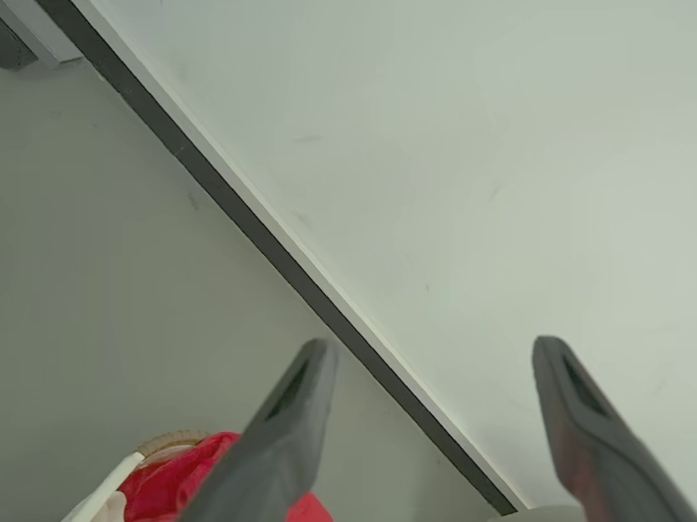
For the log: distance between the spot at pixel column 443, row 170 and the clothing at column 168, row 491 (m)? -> 0.510 m
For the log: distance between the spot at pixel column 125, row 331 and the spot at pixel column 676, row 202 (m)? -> 0.711 m
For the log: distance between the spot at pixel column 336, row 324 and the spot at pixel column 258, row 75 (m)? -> 0.403 m
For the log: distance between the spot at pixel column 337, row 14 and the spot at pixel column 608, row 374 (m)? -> 0.668 m
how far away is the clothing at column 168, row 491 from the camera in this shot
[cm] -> 41.7 cm
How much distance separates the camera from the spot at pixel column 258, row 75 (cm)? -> 71.6 cm
